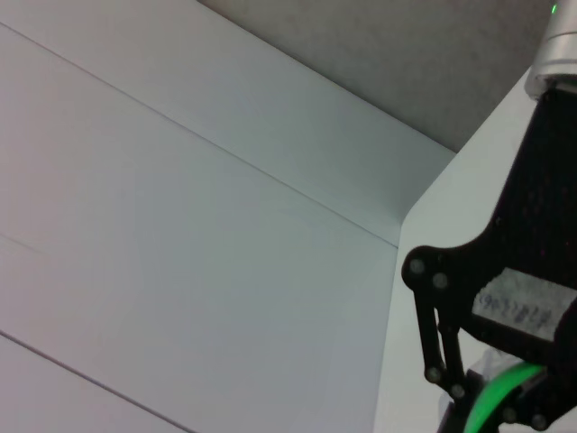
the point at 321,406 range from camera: 53.7cm
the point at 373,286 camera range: 68.0cm
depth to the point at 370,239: 73.5cm
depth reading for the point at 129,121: 64.8cm
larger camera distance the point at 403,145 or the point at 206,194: The point at 403,145
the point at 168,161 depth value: 63.9cm
